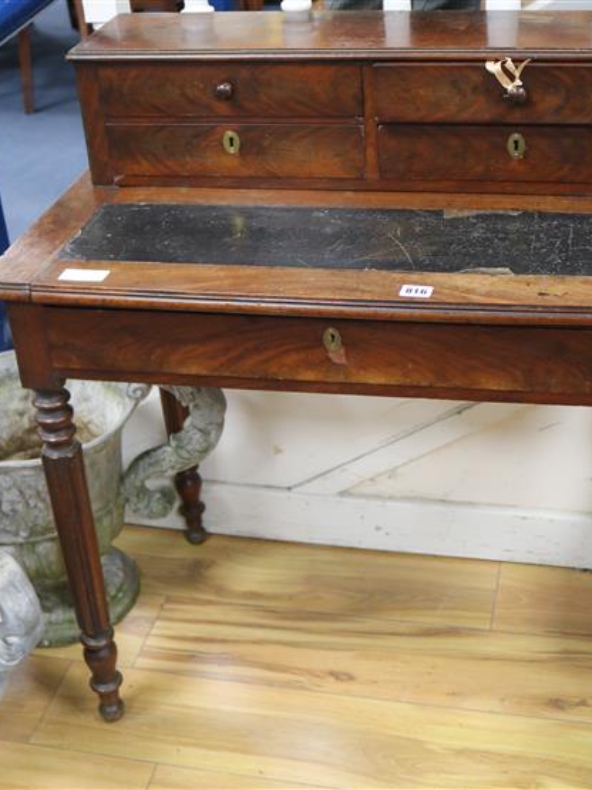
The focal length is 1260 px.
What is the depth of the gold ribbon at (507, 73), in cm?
171.4
